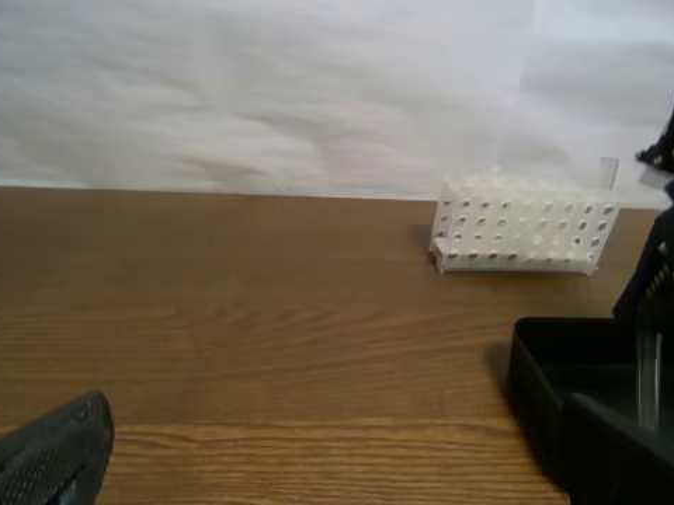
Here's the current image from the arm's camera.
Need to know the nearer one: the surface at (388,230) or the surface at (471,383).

That's the surface at (471,383).

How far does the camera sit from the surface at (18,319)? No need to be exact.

The camera is 37cm from the surface at (18,319).

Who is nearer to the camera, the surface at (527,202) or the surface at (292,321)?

The surface at (292,321) is nearer the lens.

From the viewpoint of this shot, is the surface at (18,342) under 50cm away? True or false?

true

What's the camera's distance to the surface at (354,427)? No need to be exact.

Approximately 31cm.

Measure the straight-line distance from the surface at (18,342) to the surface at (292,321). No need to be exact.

Around 22cm, point to point.

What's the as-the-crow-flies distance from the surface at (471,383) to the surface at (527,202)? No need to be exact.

Around 21cm, point to point.

